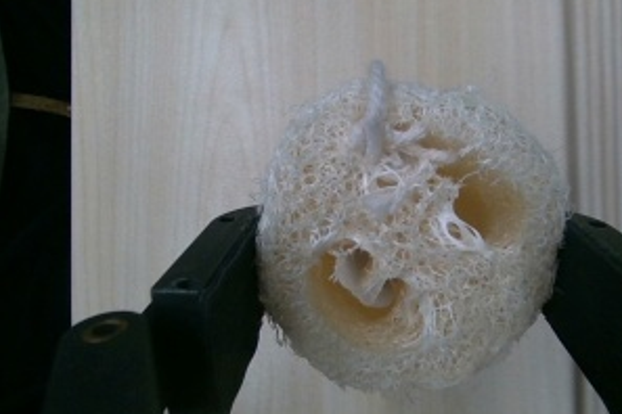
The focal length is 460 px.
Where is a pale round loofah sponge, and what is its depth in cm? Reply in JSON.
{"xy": [413, 187], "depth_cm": 6.9}
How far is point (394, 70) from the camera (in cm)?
18.7
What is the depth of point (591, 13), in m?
0.18
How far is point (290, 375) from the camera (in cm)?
18.6
